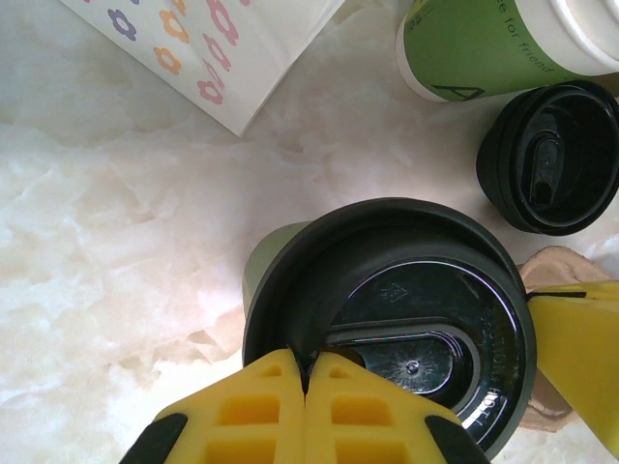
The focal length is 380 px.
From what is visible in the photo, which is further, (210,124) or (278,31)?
(210,124)

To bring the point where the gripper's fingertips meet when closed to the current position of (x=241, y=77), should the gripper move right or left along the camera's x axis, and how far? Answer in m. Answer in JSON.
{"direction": "left", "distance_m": 0.022}

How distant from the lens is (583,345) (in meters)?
0.10

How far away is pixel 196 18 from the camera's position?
0.12 meters

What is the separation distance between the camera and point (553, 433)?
0.28 m

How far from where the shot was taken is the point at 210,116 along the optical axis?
0.650 ft

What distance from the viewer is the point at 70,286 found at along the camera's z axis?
0.609ft

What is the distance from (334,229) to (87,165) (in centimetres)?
14.4

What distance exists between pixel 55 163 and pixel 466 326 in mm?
189

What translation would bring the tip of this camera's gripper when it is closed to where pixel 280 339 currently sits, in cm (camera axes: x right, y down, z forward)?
(-0.7, -0.7, 0.5)

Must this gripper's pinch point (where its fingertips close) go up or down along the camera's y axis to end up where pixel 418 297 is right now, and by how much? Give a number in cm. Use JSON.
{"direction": "up", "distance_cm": 1.8}

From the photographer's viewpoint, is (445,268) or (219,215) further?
(219,215)

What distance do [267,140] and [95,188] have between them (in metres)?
0.09

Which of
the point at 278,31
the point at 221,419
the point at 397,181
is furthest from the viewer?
the point at 397,181

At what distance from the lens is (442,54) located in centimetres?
18.4

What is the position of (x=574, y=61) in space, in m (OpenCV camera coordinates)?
(0.096, -0.062, 0.134)

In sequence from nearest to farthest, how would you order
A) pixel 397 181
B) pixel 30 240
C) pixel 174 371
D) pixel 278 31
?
pixel 278 31 < pixel 30 240 < pixel 174 371 < pixel 397 181

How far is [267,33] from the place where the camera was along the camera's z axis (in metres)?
0.09

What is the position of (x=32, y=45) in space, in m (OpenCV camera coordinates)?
(-0.124, -0.087, 0.173)

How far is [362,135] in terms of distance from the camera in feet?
0.73

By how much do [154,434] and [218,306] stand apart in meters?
0.15

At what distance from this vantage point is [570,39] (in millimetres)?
125

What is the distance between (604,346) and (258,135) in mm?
170

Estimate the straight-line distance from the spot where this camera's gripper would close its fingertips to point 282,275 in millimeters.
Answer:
25

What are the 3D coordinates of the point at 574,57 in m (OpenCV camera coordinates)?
(0.095, -0.062, 0.132)

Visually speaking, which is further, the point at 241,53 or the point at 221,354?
the point at 221,354

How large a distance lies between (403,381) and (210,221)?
0.13 meters
